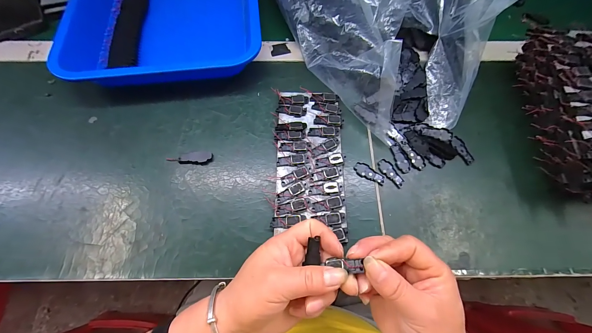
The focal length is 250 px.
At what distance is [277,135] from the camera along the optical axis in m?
0.315

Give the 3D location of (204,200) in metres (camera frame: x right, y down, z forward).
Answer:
(-0.105, 0.039, 0.289)

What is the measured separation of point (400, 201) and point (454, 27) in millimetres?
242

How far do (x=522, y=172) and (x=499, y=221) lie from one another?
0.076 metres

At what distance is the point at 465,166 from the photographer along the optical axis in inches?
12.33

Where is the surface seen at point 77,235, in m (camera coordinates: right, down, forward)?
(-0.235, 0.075, 0.272)

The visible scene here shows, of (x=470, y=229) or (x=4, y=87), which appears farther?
(x=4, y=87)

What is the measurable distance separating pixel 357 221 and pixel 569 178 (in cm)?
24.5

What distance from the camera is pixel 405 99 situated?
346mm

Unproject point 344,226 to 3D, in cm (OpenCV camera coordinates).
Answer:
(5.3, 6.5, 27.5)

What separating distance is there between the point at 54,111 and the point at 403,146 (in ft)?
1.514

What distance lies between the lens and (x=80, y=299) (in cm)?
94.3

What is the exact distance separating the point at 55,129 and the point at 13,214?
0.360 feet

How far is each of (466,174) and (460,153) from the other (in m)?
0.029

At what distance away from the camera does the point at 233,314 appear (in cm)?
19.6

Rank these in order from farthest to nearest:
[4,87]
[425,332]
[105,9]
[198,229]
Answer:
[105,9], [4,87], [198,229], [425,332]

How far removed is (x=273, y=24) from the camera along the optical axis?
46.3cm

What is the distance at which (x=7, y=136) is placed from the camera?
0.317 metres

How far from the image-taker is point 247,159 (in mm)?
313

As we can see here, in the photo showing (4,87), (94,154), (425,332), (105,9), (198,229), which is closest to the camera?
(425,332)

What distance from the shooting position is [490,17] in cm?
28.9

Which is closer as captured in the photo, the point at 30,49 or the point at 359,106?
the point at 359,106

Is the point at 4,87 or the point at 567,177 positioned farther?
the point at 4,87
